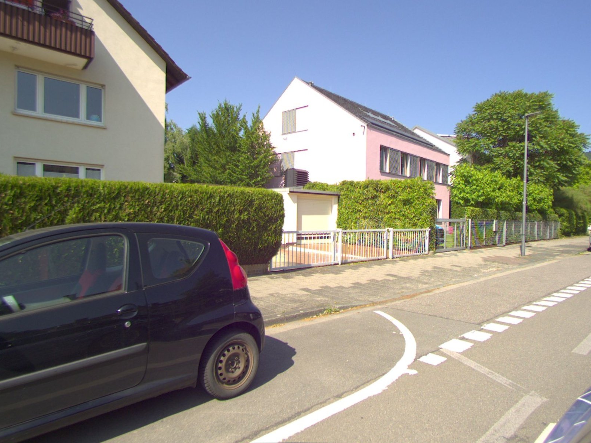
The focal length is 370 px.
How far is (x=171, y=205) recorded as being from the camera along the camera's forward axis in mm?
6979

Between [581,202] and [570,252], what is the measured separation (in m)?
18.3

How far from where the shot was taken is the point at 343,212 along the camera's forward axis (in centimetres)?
1776

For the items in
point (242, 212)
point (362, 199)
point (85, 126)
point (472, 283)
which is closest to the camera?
point (242, 212)

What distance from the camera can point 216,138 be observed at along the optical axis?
24.9 m

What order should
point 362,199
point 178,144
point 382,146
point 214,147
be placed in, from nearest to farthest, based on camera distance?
point 362,199 → point 382,146 → point 214,147 → point 178,144

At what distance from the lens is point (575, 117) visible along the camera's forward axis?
28.3 meters

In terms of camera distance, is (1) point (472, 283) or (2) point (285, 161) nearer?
(1) point (472, 283)

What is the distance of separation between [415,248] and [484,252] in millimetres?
3899

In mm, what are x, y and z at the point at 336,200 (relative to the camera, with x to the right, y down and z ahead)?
(2024, -997, 17986)

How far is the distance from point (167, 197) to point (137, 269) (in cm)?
322

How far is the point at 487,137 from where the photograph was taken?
2824 cm

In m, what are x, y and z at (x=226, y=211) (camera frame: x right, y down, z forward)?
(-1.46, -0.20, 7.74)

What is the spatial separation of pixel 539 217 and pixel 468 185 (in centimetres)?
995

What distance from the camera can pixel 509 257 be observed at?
14.0 metres

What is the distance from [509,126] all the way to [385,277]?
957 inches

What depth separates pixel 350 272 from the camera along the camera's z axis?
9730 millimetres

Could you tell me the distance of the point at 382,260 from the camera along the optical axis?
11.9 m

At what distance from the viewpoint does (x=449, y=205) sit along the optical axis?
31.0 meters

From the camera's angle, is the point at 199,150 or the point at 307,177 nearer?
the point at 307,177

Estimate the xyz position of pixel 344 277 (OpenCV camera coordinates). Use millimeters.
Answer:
(1201, 1325, 9040)

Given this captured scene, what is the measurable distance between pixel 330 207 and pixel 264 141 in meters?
9.24

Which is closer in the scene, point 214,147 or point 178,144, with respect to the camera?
point 214,147
